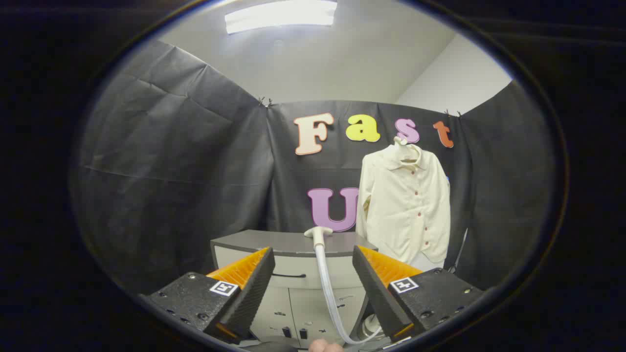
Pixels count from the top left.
Q: How far does the camera sit from the cream shirt seen at (406, 206)? (in inches) Roughly is fine. Just the number.
A: 21
Q: how far away is pixel (422, 155) from the camera in this shot
(in inches) Roughly is fine. Just the number.
A: 24
Q: Taking depth into account, what's the distance between the grey cabinet seen at (294, 254) and pixel (394, 89)? (in inches) Roughly is fine. Just the number.
A: 113
Q: So which is further, the grey cabinet seen at (294, 254) or pixel (205, 240)?
A: pixel (205, 240)
Q: Estimate the camera's range to pixel (316, 66). (in inches) Roughly is fine. Just the number.
A: 63
Q: Work out whether pixel (334, 251) or pixel (394, 89) is the more distant one.
A: pixel (394, 89)
Q: Which of the two, pixel (283, 85) or pixel (242, 275), is further from the camera?
A: pixel (283, 85)
